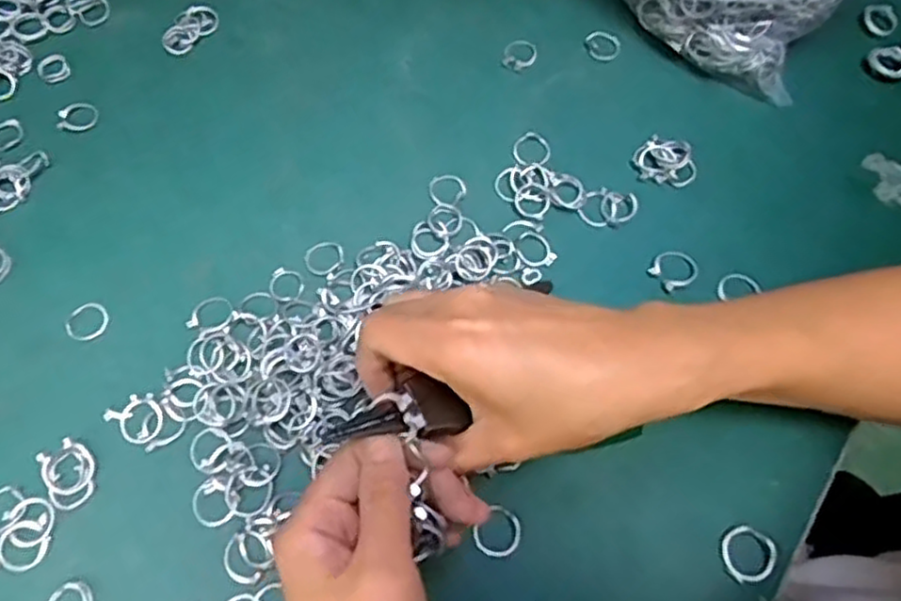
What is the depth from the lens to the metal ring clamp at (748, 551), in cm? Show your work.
Edge pixels: (746, 525), (746, 585)
True span across the line of sight ~ 2.7 cm
Span in pixels = 585 - 525 = 60 px
Focal length ~ 700 px
Distance from the camera = focal length * true span / span in pixels = 700 * 2.7 / 60 = 31.5 cm
